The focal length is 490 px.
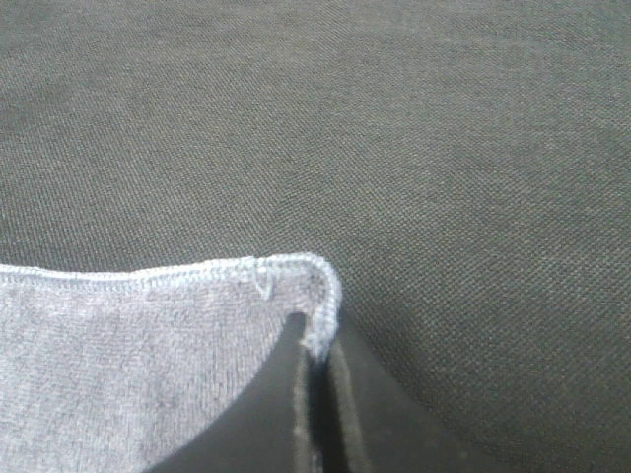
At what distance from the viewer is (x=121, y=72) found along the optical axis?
0.257 metres

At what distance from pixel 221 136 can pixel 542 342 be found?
154 mm

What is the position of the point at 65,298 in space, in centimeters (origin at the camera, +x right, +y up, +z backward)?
(-8.6, -2.7, -17.1)

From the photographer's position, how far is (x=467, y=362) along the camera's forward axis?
16.0 cm

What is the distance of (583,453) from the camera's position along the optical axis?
0.143 m

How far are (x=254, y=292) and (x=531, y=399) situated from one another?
9.1 centimetres

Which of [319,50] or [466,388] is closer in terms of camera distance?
[466,388]

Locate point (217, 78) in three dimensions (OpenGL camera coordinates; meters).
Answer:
(-0.049, 0.071, -0.248)

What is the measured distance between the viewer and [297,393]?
0.081m

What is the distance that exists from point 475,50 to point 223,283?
6.67 inches

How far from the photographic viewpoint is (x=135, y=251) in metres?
0.195

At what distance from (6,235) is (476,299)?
0.613 ft

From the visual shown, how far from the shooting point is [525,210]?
0.619ft

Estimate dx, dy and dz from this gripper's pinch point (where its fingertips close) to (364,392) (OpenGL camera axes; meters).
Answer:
(0.008, 0.003, 0.039)

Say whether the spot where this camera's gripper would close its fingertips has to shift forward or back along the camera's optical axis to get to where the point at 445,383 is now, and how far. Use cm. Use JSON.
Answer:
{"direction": "forward", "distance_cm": 3.7}

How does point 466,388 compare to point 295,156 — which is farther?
point 295,156

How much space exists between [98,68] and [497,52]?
0.202 metres

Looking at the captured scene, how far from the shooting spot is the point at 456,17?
257 mm

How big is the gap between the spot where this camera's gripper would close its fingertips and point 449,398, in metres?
0.059

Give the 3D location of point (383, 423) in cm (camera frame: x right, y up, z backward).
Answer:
(1.0, -3.0, -7.2)

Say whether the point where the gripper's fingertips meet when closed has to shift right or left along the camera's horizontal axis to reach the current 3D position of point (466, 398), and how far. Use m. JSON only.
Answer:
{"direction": "right", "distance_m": 0.047}

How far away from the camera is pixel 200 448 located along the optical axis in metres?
0.065

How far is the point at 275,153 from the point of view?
21.6 centimetres

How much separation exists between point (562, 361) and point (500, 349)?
1.9 centimetres
